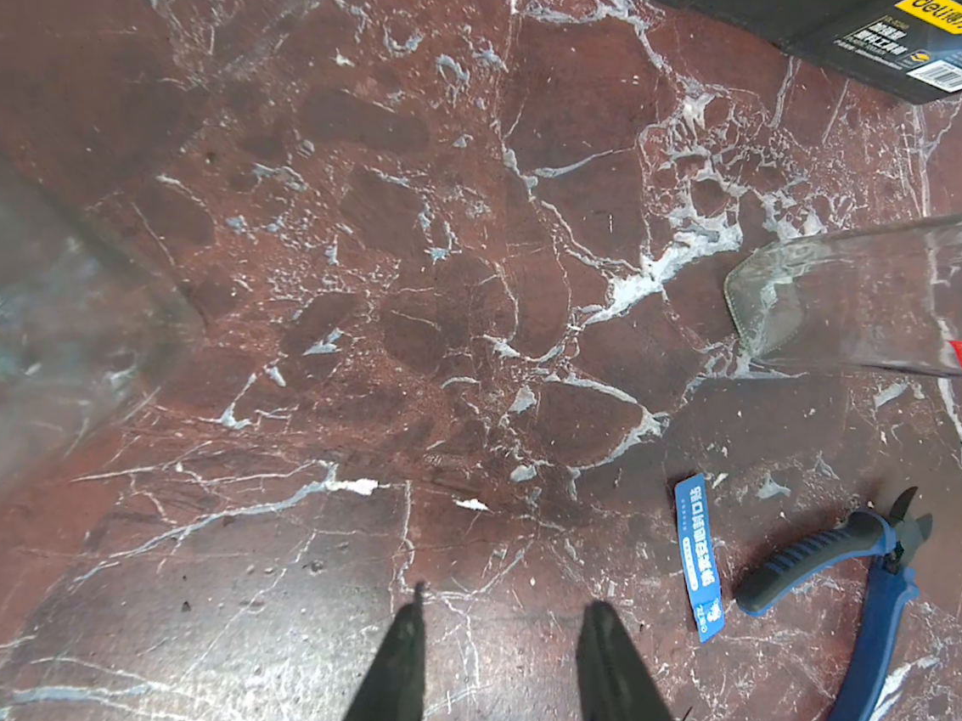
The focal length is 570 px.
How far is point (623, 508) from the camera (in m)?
0.288
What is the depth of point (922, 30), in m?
0.293
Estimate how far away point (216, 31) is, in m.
0.223
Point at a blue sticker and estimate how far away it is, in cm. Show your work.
Position in the image: (700, 567)
Endpoints: (687, 478), (710, 638)
Size in the image = √((710 − 687)² + (638 − 478)²) = 162 px
Actual size ≈ 8.1 cm
Depth = focal length × actual size / size in the image = 570 × 8.1 / 162 = 28.5 cm
